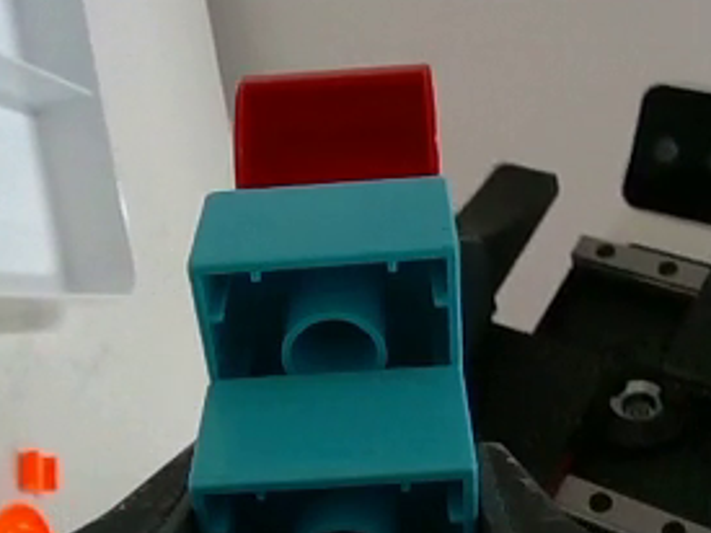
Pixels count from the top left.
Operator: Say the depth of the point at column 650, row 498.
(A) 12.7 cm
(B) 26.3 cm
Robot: B
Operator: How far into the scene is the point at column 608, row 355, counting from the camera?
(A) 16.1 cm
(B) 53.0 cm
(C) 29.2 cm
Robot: C
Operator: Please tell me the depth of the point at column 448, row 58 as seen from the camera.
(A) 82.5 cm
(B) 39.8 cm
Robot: A
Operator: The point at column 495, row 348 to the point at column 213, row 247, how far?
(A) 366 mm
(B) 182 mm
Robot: B
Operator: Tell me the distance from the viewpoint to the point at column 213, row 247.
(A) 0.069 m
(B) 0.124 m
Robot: B
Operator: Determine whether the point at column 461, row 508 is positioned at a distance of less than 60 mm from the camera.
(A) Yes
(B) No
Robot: B
